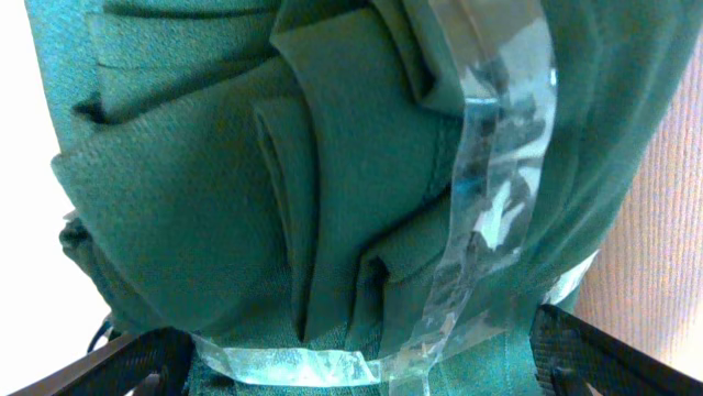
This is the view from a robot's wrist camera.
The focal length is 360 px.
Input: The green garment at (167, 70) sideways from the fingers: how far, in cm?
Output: Around 3.1 centimeters to the left.
